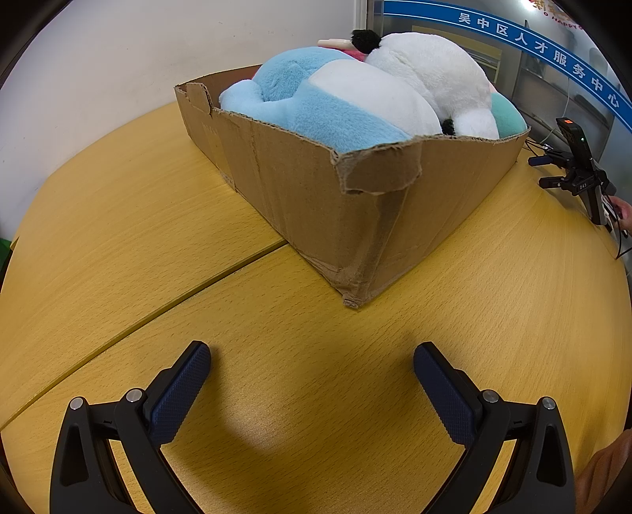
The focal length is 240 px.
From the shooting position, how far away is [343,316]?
0.384ft

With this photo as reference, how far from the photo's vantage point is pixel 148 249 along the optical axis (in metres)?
0.140

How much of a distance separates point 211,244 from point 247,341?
66 mm

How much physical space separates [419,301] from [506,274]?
0.075 m

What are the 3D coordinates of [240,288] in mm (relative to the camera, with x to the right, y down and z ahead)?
(-38, 9, 125)

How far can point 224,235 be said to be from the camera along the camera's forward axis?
0.145 metres

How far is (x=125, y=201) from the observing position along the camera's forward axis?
18.1 cm

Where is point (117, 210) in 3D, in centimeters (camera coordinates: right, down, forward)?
(-18.6, -5.9, 17.3)

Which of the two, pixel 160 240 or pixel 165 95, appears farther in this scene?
pixel 165 95

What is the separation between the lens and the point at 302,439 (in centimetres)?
8.3

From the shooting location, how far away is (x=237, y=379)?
9.7 cm

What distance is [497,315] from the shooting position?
10.9 cm

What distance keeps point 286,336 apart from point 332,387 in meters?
0.032

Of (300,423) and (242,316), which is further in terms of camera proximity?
(242,316)

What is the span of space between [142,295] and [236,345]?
0.226 ft

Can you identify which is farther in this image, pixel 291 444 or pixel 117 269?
pixel 117 269

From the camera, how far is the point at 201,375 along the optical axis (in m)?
0.090
